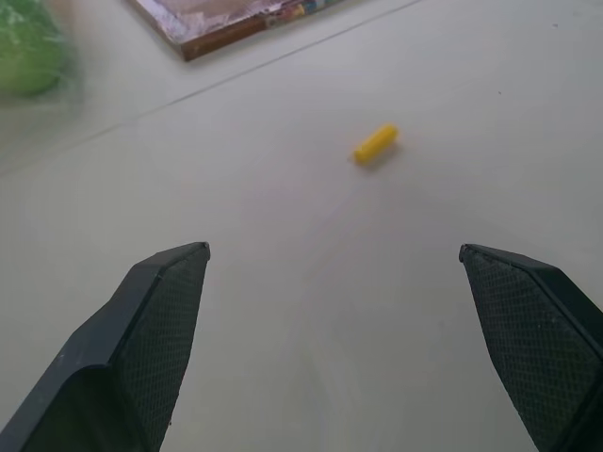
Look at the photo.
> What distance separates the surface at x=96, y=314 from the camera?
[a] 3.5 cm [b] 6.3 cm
[b]
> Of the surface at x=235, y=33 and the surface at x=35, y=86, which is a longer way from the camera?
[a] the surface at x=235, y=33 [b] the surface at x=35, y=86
[a]
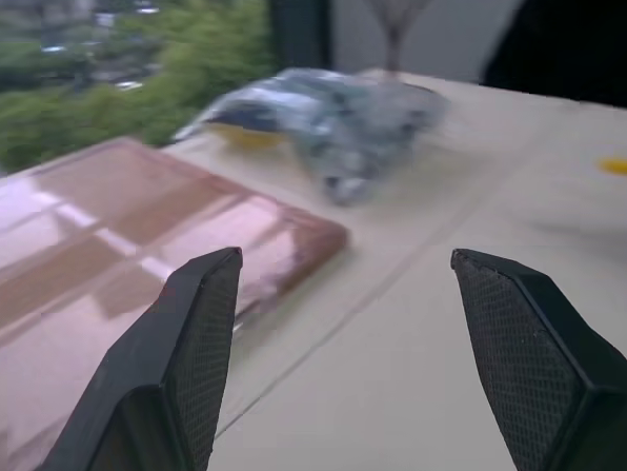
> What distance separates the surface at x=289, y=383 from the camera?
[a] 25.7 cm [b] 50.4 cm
[a]
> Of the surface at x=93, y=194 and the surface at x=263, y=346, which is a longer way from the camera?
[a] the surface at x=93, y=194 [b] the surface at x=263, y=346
[a]
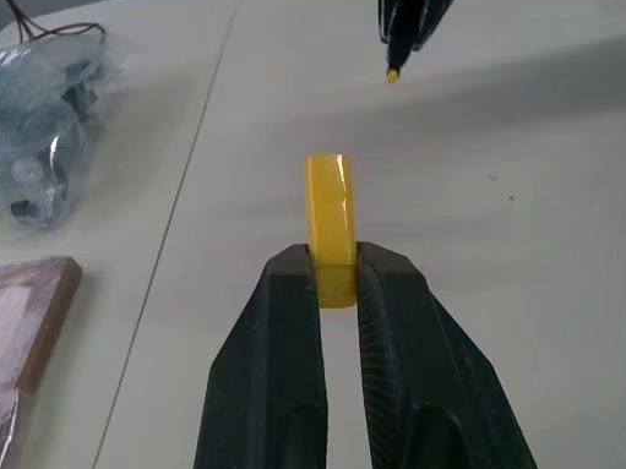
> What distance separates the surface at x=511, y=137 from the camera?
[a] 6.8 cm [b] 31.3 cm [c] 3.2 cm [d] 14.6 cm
[b]
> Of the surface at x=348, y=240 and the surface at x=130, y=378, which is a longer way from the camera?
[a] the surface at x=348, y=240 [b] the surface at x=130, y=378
[b]
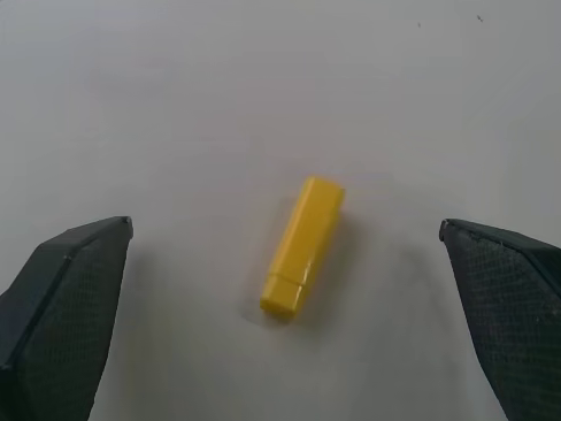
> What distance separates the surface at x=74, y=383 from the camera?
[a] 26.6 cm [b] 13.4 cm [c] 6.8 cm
[c]
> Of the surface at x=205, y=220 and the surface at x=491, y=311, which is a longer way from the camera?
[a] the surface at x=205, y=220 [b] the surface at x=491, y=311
[a]
